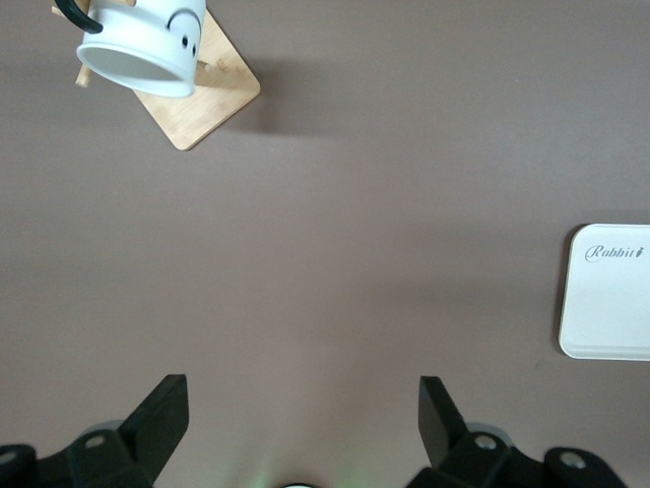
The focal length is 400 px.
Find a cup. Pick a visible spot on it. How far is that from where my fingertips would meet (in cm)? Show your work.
Where the fingertips would meet: at (303, 397), depth ≈ 16.4 cm
Cup: at (143, 45), depth ≈ 31.4 cm
Forward = object depth - fingertip depth = 31.4 - 16.4 = 15.0 cm
Right of the fingertips ≈ -13.8 cm
Down from the fingertips ≈ -22.5 cm
Distance = sqrt(forward^2 + right^2 + down^2) = sqrt(15.0^2 + (-13.8)^2 + (-22.5)^2) = 30.4 cm
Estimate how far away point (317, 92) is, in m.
0.590
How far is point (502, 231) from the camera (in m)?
0.616
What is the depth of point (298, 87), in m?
0.590
